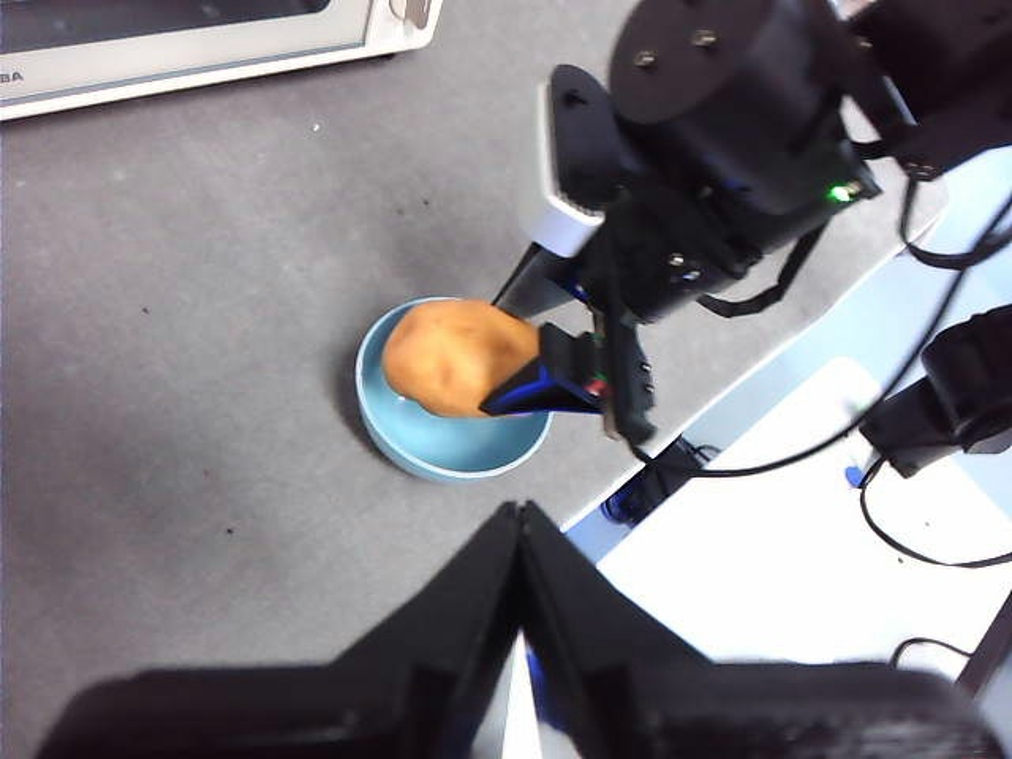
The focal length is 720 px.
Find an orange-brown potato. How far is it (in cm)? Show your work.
Pixel: (451, 351)
Opposite edges: (430, 411), (485, 302)
Size in the image = sqrt((485 - 430)^2 + (411 - 302)^2) = 122 px
Actual size ≈ 6.8 cm
Distance from the camera = focal length * actual size / size in the image = 720 * 6.8 / 122 = 40.1 cm
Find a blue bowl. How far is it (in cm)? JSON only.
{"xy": [440, 449], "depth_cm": 45.2}
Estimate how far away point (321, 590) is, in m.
0.393
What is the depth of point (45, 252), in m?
0.426
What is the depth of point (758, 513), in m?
0.526
